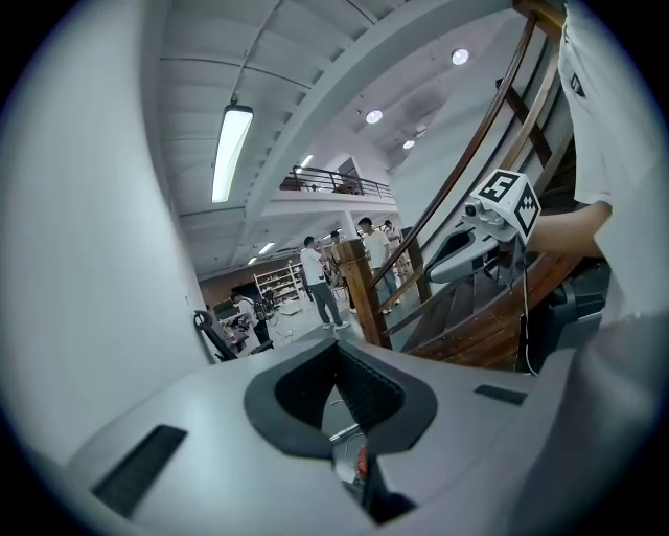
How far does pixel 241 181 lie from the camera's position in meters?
1.781

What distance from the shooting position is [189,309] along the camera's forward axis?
1.117 metres

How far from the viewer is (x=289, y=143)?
1.237m

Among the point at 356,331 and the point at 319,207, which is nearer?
the point at 356,331

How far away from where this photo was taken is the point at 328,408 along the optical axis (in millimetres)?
1061

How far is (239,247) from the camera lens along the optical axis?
402.1cm

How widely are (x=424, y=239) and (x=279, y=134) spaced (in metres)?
2.197

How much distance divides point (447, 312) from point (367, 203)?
4.268m

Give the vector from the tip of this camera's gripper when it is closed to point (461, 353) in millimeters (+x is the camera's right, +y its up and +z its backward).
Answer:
(880, -565, -724)

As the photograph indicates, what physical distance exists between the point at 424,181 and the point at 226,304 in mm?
5612

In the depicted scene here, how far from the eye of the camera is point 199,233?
2596 millimetres

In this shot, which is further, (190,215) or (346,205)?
(346,205)

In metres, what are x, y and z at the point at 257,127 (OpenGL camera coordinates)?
(-0.694, 1.255, -1.085)

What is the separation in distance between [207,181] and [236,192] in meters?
0.518

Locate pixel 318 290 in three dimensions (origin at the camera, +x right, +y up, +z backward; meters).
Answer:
(-0.269, -0.452, -2.712)

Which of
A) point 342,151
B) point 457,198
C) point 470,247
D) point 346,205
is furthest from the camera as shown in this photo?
point 342,151

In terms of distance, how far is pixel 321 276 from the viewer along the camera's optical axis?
2683 millimetres

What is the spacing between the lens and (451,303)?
133.8cm

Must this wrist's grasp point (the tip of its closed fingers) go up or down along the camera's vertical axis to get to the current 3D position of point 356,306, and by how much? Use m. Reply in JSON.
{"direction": "down", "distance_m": 0.282}

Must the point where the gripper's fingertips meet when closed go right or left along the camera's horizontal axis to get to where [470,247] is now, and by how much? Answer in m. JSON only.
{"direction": "right", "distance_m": 0.178}

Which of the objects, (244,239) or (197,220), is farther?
(244,239)

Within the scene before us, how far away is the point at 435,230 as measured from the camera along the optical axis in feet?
6.181

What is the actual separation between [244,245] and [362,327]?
399.1 centimetres

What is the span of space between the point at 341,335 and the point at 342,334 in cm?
3.5

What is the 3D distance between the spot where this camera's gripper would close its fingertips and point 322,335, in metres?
2.747

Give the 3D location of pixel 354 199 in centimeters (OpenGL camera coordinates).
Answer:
(60.8, 187.7, -433.2)

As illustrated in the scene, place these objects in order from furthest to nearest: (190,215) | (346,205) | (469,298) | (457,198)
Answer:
1. (346,205)
2. (190,215)
3. (457,198)
4. (469,298)
